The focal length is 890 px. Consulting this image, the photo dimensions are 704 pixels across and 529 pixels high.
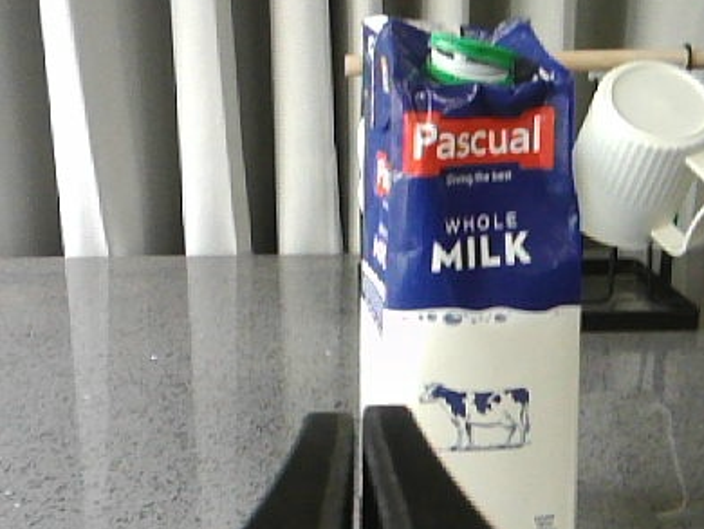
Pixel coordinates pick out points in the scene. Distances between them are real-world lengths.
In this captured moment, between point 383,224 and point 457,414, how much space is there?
0.070 meters

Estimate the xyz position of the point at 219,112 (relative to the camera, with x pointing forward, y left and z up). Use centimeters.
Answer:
(76.2, 11.3, 13.0)

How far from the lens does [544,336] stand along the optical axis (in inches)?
11.92

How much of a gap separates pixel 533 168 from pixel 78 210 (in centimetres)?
57.4

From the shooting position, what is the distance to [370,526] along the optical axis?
97 mm

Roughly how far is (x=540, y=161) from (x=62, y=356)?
372 mm

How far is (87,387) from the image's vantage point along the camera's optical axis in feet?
1.694

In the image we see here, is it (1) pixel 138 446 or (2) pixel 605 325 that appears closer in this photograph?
(1) pixel 138 446

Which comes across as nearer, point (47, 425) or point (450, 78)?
point (450, 78)

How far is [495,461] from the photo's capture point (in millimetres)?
313

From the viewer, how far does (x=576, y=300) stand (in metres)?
0.304

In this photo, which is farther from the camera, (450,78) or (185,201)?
(185,201)

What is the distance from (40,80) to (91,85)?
0.073 metres

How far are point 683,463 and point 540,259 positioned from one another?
0.588ft

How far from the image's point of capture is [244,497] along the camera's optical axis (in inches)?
15.64

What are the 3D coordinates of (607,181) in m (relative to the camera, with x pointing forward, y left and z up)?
(0.561, -0.162, 0.053)

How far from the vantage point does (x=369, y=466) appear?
9.7cm

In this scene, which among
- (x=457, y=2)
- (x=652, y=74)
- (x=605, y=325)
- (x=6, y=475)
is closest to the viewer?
(x=6, y=475)

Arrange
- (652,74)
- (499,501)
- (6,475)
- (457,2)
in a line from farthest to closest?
1. (457,2)
2. (652,74)
3. (6,475)
4. (499,501)

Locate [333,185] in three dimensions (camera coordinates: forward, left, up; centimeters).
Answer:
(78.7, 1.7, 7.1)

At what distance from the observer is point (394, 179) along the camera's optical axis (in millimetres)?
286

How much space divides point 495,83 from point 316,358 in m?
0.297

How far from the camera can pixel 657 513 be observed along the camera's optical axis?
379 mm
